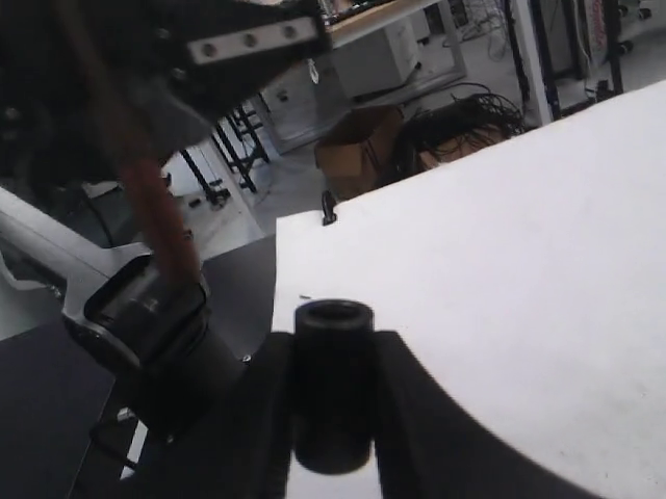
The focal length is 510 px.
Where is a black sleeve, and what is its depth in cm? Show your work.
Location: (333, 417)
Opposite edges: (334, 299), (336, 474)
Size in the image = √((336 − 334)² + (474 − 299)²) = 175 px
True size ≈ 3.6 cm
Depth = focal length × true size ÷ size in the image = 510 × 3.6 ÷ 175 = 10.5 cm
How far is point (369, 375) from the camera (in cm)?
10.7
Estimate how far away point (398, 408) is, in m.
0.087
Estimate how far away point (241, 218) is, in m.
2.576
